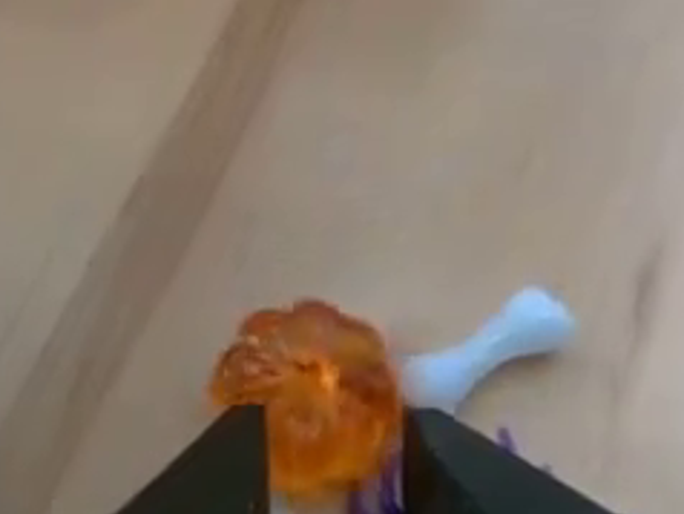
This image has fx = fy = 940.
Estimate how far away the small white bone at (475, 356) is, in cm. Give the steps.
Physical size ≈ 2.5 cm
Edges: (405, 398), (564, 305)
Size in the image = √((564 - 405)² + (398 - 305)²) = 184 px
Distance from the camera = focal length × physical size / size in the image = 940 × 2.5 / 184 = 12.8 cm
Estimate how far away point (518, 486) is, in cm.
8.4
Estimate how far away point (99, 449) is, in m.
0.121
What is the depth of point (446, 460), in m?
0.090
